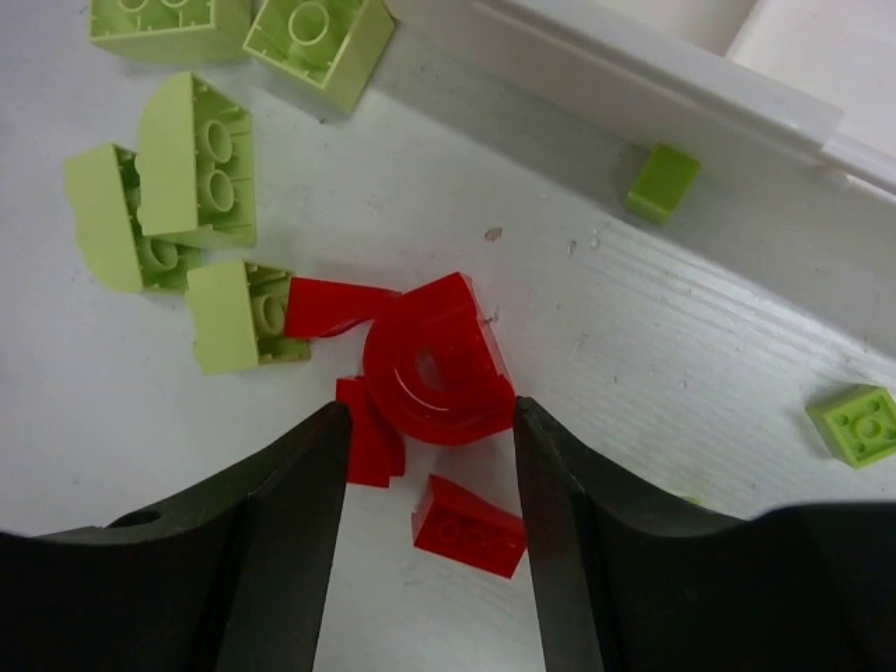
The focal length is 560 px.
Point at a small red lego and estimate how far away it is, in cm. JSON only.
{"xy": [455, 525], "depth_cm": 15.9}
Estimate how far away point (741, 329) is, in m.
0.157
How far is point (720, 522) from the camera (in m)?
0.063
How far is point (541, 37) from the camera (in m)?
0.121
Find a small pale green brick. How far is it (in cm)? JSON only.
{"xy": [857, 423], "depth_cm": 14.0}
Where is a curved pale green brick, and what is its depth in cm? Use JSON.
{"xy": [198, 154], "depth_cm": 16.6}
